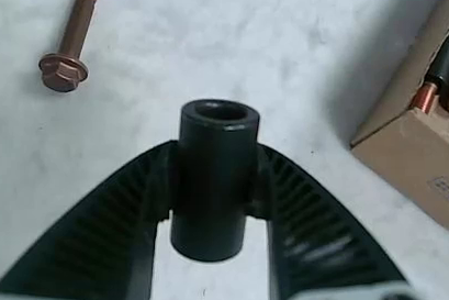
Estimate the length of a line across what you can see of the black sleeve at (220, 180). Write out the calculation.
Physical size ~ 2.0 cm
Edges: (178, 177), (254, 184)
Apparent size = sqrt((254 - 178)**2 + (184 - 177)**2) = 76 px
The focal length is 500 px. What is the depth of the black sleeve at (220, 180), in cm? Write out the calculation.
Distance = focal length * physical size / apparent size = 500 * 2.0 / 76 = 13.2 cm
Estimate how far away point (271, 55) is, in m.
0.263
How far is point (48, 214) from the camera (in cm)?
20.5
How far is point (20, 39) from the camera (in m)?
0.245
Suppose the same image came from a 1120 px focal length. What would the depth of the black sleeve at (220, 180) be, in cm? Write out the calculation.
Distance = focal length * physical size / apparent size = 1120 * 2.0 / 76 = 29.5 cm
